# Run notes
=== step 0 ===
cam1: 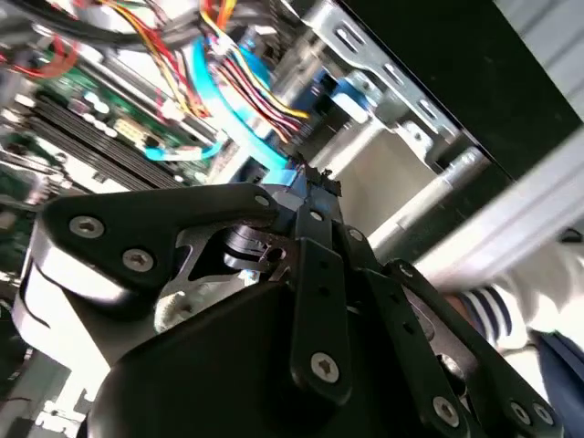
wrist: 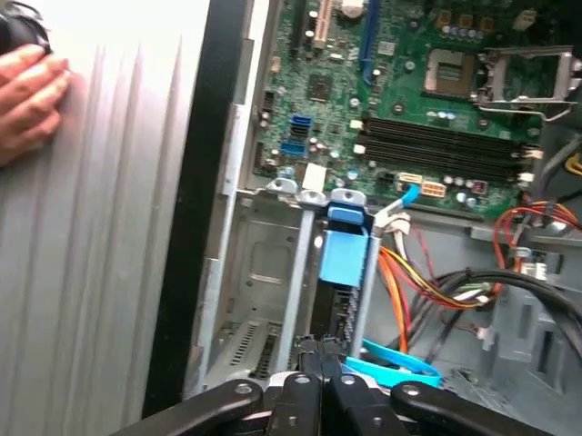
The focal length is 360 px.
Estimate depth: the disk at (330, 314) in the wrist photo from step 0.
Approximately 193 millimetres
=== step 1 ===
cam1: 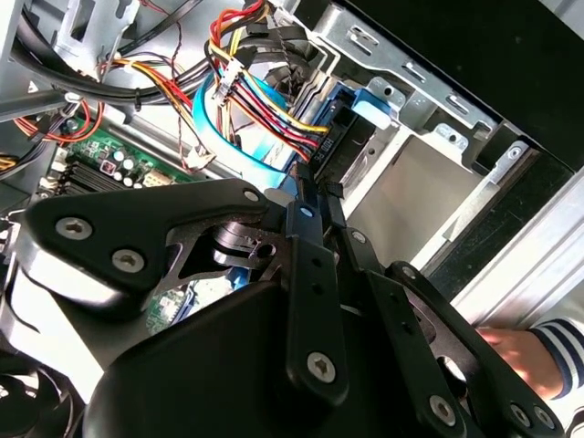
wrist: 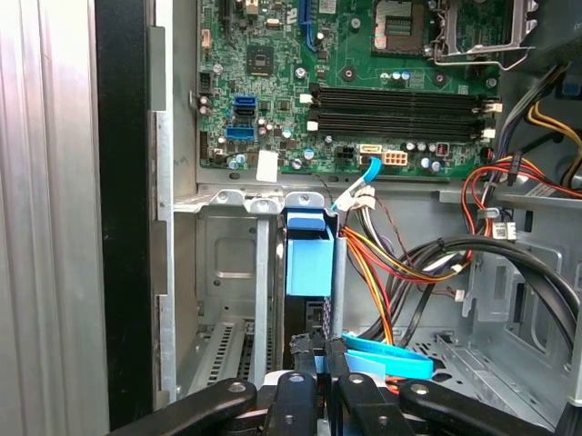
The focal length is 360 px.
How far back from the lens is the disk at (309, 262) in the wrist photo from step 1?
Approximately 167 millimetres
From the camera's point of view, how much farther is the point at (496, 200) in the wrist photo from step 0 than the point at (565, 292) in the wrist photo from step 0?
Approximately 68 millimetres
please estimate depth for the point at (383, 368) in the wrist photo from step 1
Approximately 167 millimetres
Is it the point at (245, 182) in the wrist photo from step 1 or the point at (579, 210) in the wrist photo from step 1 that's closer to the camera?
The point at (579, 210) in the wrist photo from step 1
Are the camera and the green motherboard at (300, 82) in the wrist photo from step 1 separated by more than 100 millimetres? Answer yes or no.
Yes
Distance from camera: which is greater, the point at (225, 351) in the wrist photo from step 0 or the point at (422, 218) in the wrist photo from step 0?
The point at (422, 218) in the wrist photo from step 0
